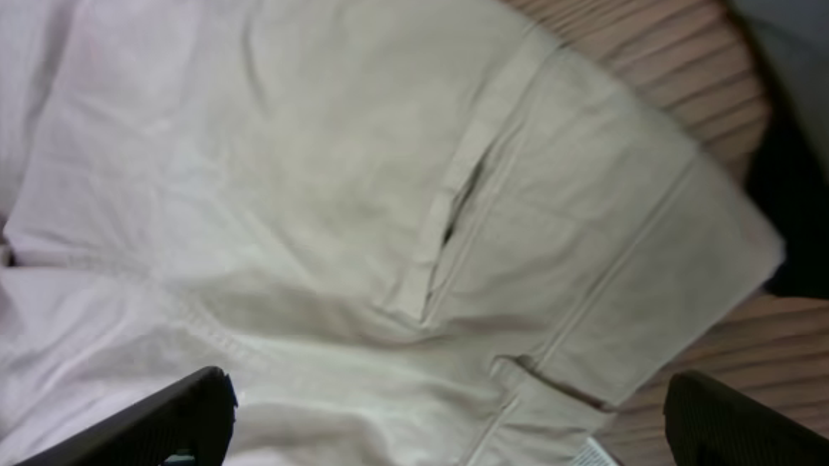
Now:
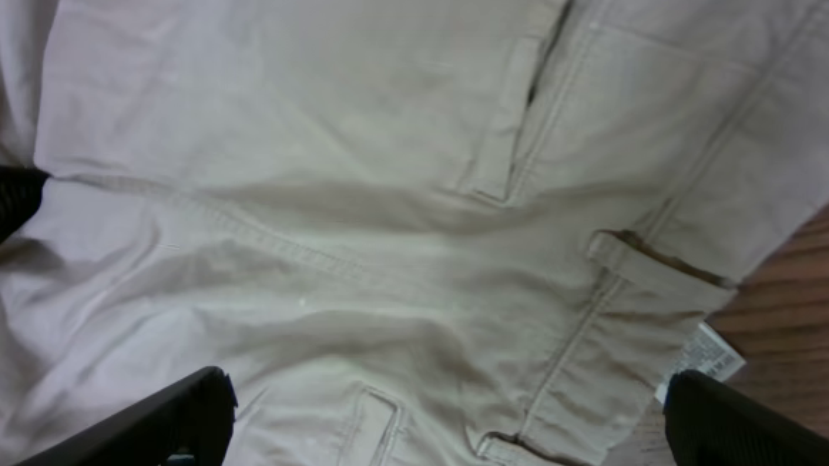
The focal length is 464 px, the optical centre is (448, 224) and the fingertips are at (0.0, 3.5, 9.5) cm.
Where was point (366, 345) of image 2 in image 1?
[301, 436]
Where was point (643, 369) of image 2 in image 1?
out of view
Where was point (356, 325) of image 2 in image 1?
[293, 417]
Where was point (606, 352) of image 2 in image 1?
[507, 459]
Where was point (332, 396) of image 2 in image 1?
out of view
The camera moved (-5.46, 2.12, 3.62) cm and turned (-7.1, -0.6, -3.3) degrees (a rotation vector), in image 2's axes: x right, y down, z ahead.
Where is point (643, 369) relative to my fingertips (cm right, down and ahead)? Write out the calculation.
Same point in image 1: out of view, so can't triangulate
Depth by eye ≈ 18.9 cm
Right of the camera = (x - centre x) · depth / focal length = (643 - 448) · 18.9 / 464 = 7.9 cm
Down from the camera = (y - centre y) · depth / focal length = (369 - 224) · 18.9 / 464 = 5.9 cm
From the fingertips = (right, down, depth) - fingertips = (7.9, 5.9, 18.9) - (0.0, 3.5, 9.5) = (7.9, 2.4, 9.4) cm
If I closed now, would that point be between the fingertips? no
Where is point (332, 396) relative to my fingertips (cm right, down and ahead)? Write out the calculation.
Same point in image 1: out of view, so can't triangulate
Depth by eye ≈ 24.0 cm
Right of the camera = (x - centre x) · depth / focal length = (332 - 448) · 24.0 / 464 = -6.0 cm
Down from the camera = (y - centre y) · depth / focal length = (396 - 224) · 24.0 / 464 = 8.9 cm
From the fingertips = (right, down, depth) - fingertips = (-6.0, 8.9, 24.0) - (0.0, 3.5, 9.5) = (-6.0, 5.4, 14.5) cm
If I closed now, would that point be between the fingertips? no
